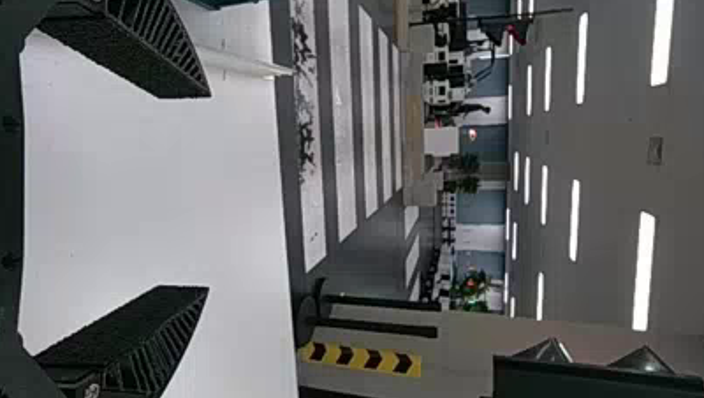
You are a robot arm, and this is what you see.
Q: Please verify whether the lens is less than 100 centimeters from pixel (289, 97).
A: no
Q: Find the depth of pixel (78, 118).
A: 31.0 centimeters
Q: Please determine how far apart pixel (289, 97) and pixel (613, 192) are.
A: 399.9 centimeters
